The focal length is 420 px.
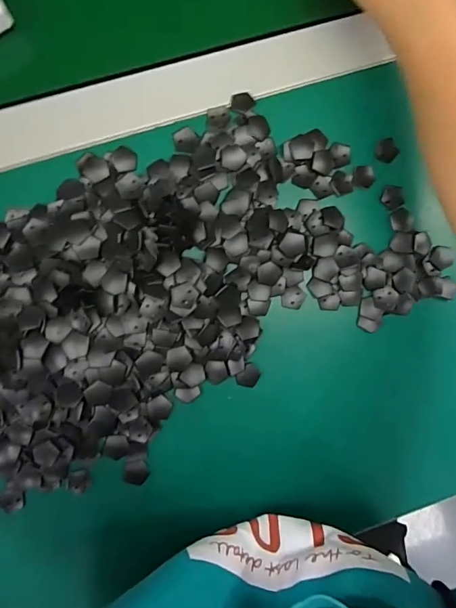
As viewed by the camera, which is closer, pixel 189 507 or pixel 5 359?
pixel 5 359

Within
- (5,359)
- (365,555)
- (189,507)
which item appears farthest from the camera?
(189,507)

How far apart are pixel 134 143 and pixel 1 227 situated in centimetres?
11.3

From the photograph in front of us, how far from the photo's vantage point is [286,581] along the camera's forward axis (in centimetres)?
25.7

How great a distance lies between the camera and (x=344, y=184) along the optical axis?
0.326 meters

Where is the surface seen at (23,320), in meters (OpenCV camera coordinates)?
(-0.141, 0.011, 0.292)

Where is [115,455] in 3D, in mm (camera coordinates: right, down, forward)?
(-84, 113, 318)

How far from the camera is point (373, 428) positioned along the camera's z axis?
0.345m

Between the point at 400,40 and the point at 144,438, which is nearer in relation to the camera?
the point at 400,40

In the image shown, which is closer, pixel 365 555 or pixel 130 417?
pixel 365 555

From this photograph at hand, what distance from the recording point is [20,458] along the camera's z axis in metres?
0.309

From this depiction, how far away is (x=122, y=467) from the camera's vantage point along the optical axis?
32.0 centimetres

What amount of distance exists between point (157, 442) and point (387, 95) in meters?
0.322

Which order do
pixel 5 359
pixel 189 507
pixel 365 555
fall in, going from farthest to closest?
pixel 189 507 → pixel 5 359 → pixel 365 555

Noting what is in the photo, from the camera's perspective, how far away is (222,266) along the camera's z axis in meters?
0.318

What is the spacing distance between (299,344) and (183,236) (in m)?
0.122

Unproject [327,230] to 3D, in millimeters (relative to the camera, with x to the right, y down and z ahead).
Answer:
(76, -56, 324)

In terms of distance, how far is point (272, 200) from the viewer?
0.320 m

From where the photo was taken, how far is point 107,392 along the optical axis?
302mm

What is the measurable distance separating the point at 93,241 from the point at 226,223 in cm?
9.6

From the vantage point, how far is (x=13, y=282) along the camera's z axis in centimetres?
30.1

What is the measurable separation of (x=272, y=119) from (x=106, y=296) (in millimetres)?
181

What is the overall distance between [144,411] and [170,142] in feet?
0.661
